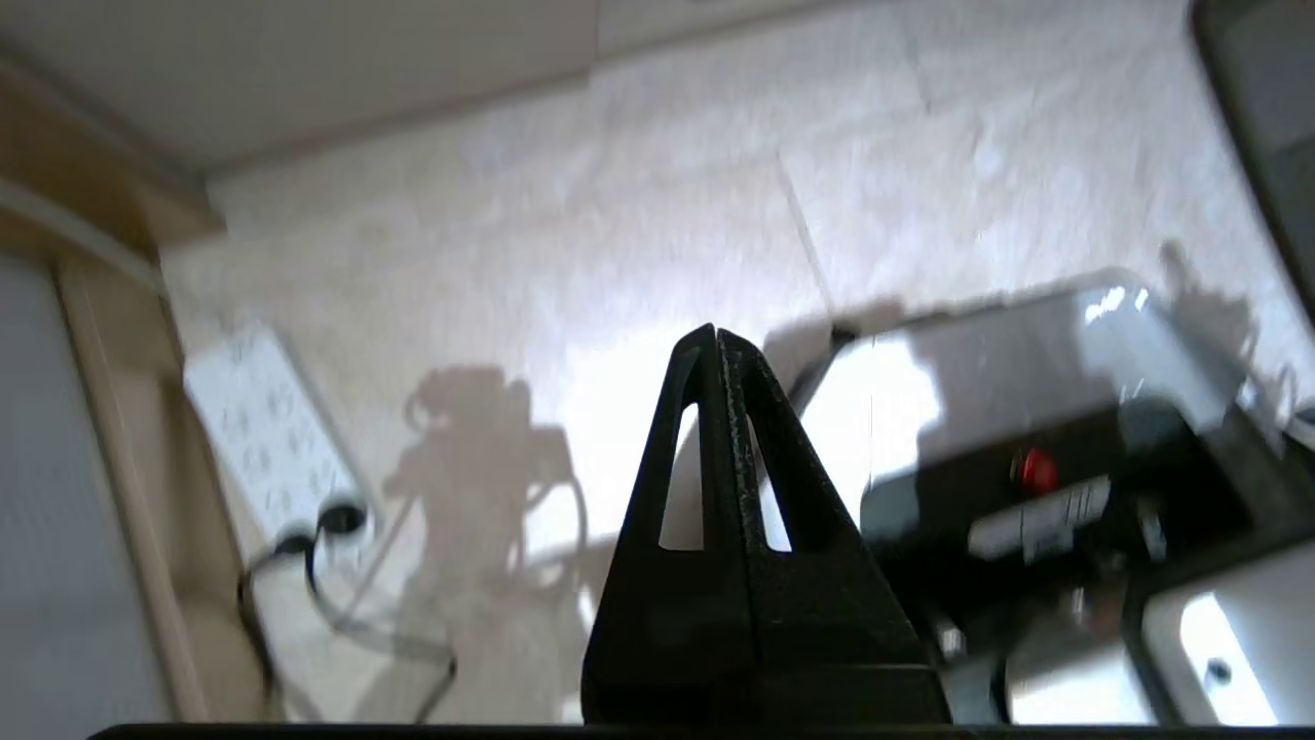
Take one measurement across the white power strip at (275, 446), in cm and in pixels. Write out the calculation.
True span ≈ 22.7 cm
Endpoints: (218, 345), (338, 557)
Apparent span = √((338 - 218)² + (557 - 345)²) = 244 px
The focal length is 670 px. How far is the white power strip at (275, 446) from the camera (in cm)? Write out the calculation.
Depth = focal length · true span / apparent span = 670 · 22.7 / 244 = 62.3 cm
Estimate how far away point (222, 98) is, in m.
0.540
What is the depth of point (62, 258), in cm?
51.2
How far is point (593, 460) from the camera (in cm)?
68.7
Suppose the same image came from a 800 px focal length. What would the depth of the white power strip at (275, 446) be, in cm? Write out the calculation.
Depth = focal length · true span / apparent span = 800 · 22.7 / 244 = 74.4 cm
